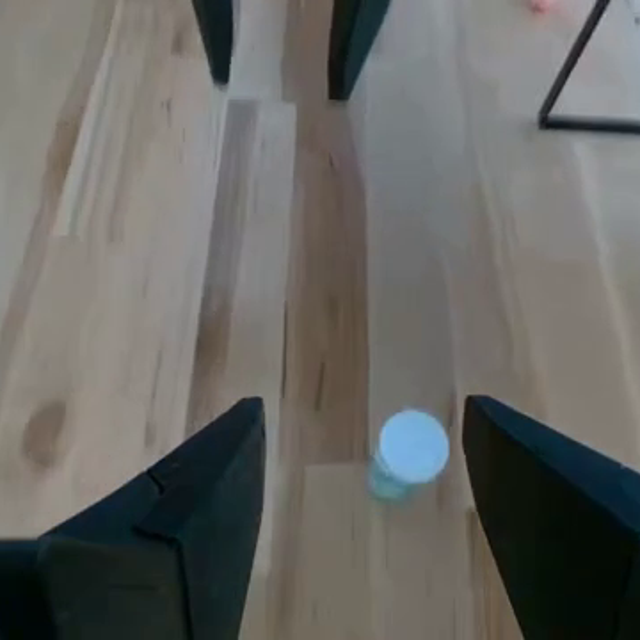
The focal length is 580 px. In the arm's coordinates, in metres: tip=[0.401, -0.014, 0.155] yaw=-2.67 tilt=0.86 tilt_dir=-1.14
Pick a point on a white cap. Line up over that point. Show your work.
White cap: at (411, 456)
Where the gripper would land: (326, 541)
Offset right in the picture ≈ 0.028 m
Offset up in the picture ≈ 0.022 m
Picture right, in the arm's axes = (cos(yaw), sin(yaw)) = (cos(-2.67), sin(-2.67)) = (-0.891, -0.454)
Picture up, in the arm's axes = (-sin(yaw), cos(yaw)) = (0.454, -0.891)
Move = offset right · picture right + offset up · picture up = 0.028 · (-0.891, -0.454) + 0.022 · (0.454, -0.891) = (-0.015, -0.032) m
Target = tip + move = (0.401, -0.014) + (-0.015, -0.032) = (0.386, -0.046) m
Length of the move = √((-0.015)² + (-0.032)²) = 0.035 m
Already lined up (within 0.02 m)? 0.035 ≥ 0.02, so no
